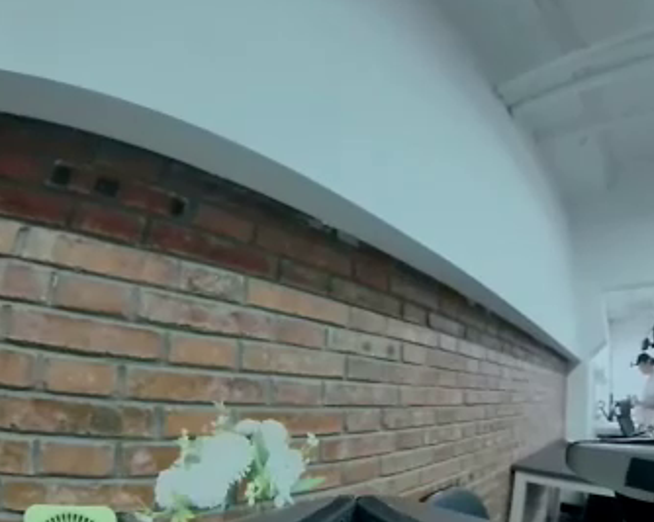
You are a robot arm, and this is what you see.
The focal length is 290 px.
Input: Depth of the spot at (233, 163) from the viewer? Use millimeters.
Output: approx. 477 millimeters
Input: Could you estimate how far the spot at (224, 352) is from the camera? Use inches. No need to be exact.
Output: approx. 18 inches
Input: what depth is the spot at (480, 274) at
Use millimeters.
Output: approx. 805 millimeters
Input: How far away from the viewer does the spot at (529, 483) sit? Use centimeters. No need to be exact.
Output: approx. 94 centimeters
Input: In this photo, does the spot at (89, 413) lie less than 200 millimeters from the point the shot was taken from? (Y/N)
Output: N
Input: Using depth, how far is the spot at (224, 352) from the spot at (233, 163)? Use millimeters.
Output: approx. 306 millimeters
